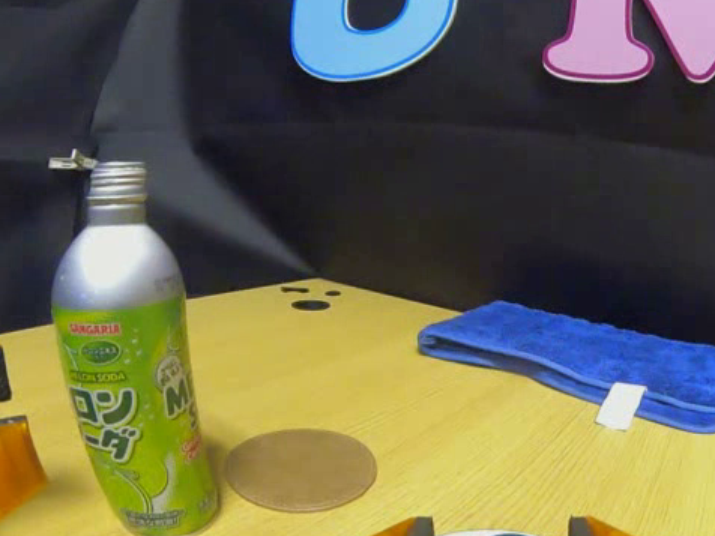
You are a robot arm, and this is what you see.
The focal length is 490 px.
The folded blue towel seen at (594, 364) lies at roughly 0.422m from the camera.
The round coaster seen at (301, 469) and point (376, 514) sit about 0.061m from each other.
Judging by eye, point (573, 176) is 0.498m from the camera.
Of point (603, 469) and point (484, 74), the more remote from the camera is point (484, 74).
